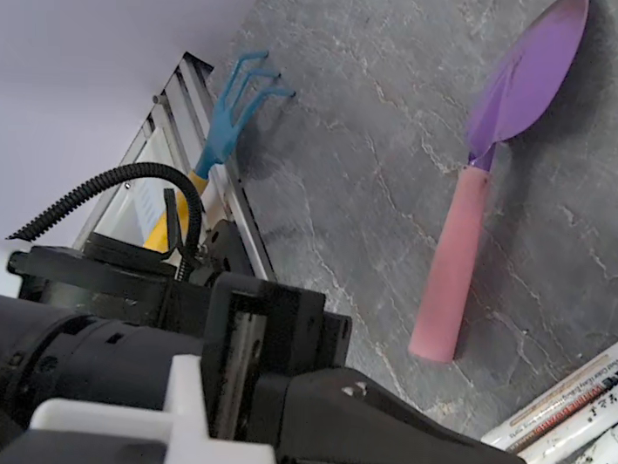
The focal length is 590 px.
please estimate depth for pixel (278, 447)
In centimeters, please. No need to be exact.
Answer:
Around 17 cm
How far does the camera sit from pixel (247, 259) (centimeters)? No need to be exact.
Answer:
Around 50 cm
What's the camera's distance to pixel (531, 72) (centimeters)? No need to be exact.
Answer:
Around 30 cm
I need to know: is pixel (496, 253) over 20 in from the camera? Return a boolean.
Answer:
False
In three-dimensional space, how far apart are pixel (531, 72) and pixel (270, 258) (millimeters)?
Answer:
Around 253 mm
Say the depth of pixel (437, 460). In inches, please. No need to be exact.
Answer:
Around 7 in
